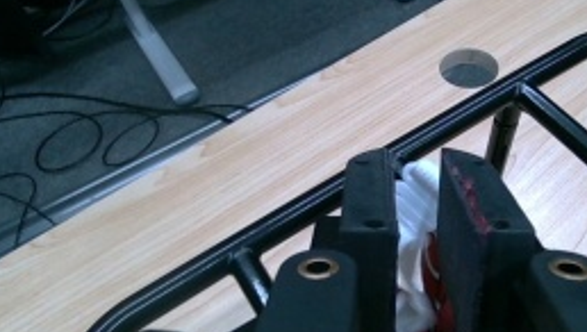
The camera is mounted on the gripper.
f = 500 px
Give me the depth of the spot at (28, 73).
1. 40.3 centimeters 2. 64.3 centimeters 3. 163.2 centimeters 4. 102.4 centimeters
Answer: 3.
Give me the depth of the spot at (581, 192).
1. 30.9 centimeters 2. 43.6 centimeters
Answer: 1.
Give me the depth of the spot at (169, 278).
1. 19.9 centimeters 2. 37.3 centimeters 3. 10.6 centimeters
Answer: 3.
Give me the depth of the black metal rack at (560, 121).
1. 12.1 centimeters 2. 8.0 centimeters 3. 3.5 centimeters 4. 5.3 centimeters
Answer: 1.
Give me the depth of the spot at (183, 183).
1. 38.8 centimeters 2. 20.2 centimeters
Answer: 1.
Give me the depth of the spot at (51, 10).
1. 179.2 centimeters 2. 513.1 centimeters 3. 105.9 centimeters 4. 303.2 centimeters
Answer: 1.
